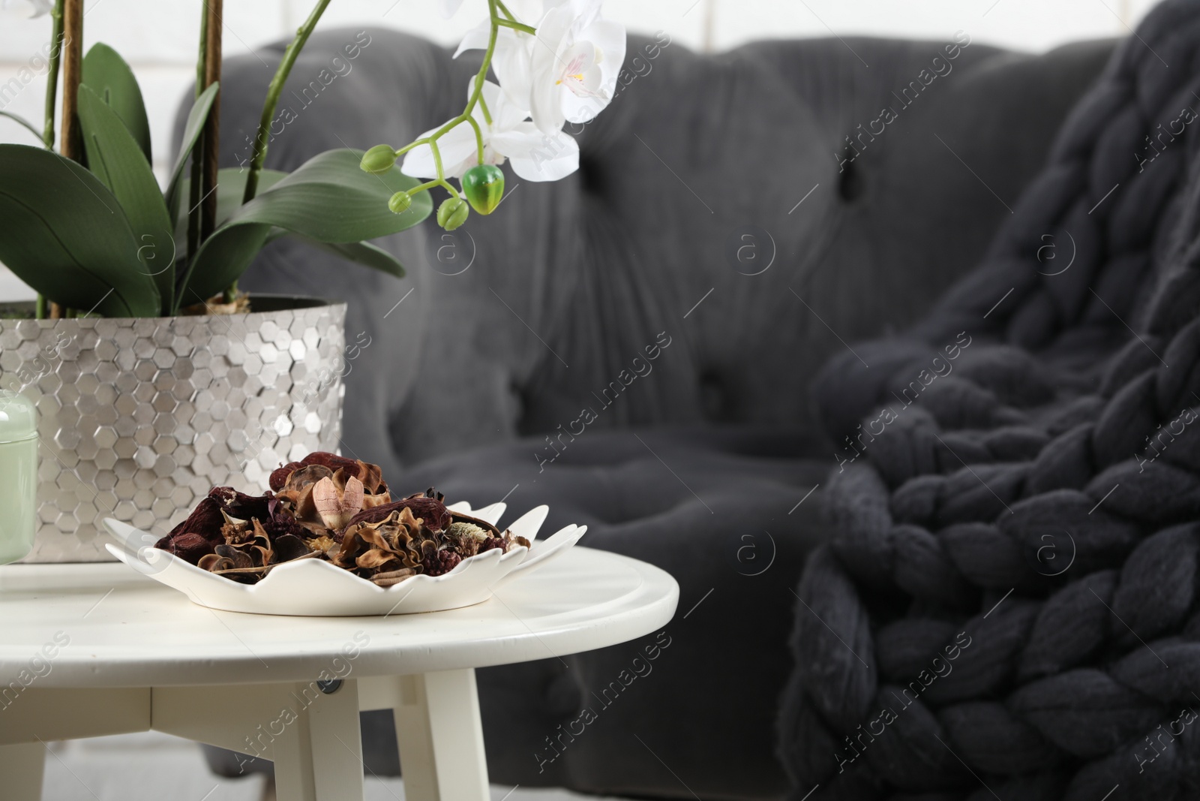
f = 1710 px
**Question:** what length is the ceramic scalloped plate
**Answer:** 23.9 centimeters.

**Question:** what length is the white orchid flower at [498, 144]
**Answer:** 9.4 centimeters.

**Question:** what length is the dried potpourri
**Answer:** 18.4 centimeters.

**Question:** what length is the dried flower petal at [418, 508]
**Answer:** 5.0 centimeters.

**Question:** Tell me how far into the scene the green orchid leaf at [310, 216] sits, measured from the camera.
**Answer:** 98.5 centimeters.

